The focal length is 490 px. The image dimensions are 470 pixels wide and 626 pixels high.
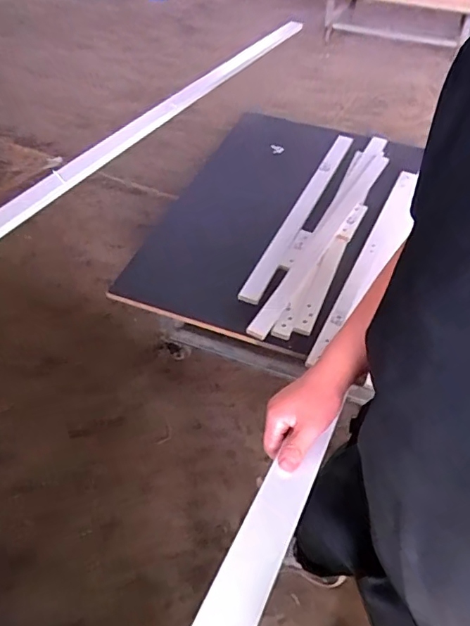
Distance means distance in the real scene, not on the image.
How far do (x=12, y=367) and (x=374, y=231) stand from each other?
56.29 inches

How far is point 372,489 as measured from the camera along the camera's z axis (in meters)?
0.424

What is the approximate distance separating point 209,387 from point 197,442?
0.692 ft

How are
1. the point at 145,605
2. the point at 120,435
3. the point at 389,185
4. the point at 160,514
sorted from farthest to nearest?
the point at 389,185 > the point at 120,435 > the point at 160,514 > the point at 145,605

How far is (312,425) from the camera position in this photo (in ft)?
1.872

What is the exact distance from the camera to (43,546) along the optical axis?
1.396 m

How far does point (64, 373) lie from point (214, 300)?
0.677 meters

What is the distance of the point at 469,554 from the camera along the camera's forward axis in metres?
0.286

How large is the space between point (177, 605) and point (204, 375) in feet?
2.426

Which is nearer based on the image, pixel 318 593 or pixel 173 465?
pixel 318 593

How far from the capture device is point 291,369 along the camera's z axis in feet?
5.501

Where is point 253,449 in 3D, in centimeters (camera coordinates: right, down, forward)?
(6.3, 46.2, 164.8)

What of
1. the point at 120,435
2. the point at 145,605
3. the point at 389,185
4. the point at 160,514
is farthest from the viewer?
the point at 389,185

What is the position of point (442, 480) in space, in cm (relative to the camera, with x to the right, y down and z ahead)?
(12.8, 10.3, 30.0)

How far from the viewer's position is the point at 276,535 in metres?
0.495

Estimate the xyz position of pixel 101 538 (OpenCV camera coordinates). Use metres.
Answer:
(-0.392, 0.663, 1.428)

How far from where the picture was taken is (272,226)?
205.9 cm

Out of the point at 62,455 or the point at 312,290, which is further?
the point at 62,455

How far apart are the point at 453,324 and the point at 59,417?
1607 millimetres

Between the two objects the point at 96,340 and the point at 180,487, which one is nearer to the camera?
the point at 180,487

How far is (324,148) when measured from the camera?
223.7 centimetres

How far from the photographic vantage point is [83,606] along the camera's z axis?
128.8 centimetres

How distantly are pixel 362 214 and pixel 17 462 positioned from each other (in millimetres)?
1470
